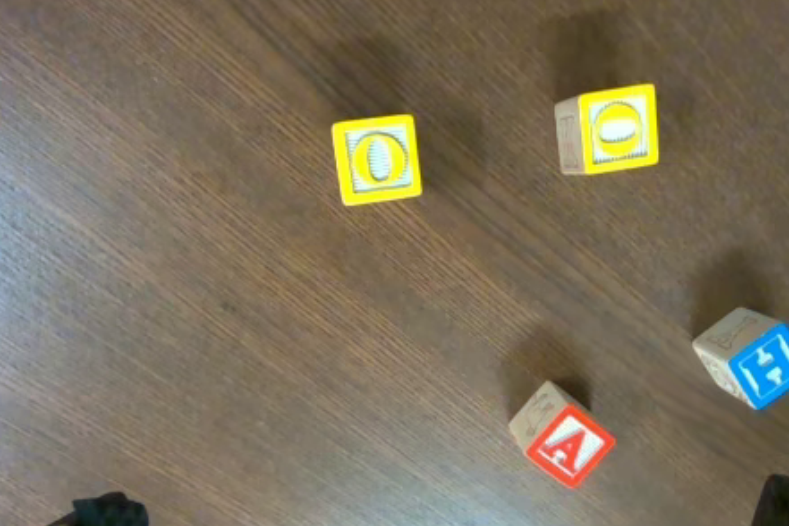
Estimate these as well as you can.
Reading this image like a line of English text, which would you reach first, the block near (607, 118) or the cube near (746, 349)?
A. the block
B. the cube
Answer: A
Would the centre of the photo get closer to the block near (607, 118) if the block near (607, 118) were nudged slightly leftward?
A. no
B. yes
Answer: B
